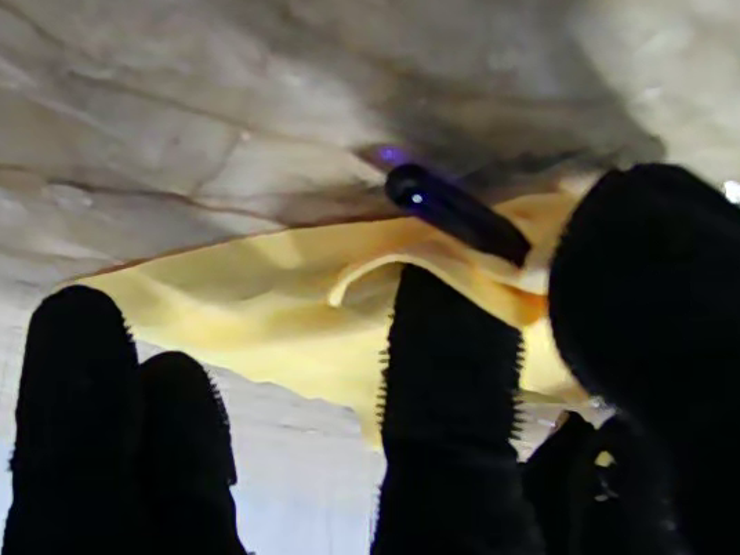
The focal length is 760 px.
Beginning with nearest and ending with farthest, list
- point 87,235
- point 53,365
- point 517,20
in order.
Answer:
point 517,20, point 53,365, point 87,235

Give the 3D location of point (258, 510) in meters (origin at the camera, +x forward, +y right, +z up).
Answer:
(0.547, -0.082, -0.173)

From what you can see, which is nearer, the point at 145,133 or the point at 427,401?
the point at 145,133

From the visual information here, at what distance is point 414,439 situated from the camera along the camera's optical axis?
0.391 feet

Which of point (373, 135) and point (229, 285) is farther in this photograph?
point (229, 285)

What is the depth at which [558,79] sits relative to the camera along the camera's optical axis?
9.1 centimetres

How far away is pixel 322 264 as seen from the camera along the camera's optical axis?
0.417ft

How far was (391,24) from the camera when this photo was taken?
0.081 metres

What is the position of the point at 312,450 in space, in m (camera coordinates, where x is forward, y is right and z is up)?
(0.352, -0.027, -0.081)

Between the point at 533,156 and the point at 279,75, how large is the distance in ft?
0.119

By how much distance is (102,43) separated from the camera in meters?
0.082

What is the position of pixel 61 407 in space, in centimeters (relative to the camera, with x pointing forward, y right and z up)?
(10.1, -4.4, -1.9)

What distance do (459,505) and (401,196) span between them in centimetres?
4.6

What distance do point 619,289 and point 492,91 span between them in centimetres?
2.7

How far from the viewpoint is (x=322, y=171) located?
10.8 centimetres

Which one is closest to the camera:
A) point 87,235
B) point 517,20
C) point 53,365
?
point 517,20

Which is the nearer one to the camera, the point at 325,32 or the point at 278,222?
the point at 325,32

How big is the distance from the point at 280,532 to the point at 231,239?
0.478 m

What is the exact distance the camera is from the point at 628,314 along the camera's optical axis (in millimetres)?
80

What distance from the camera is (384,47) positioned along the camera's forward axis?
8.4 centimetres

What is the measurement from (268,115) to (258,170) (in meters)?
0.014

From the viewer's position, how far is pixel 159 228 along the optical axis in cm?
12.5
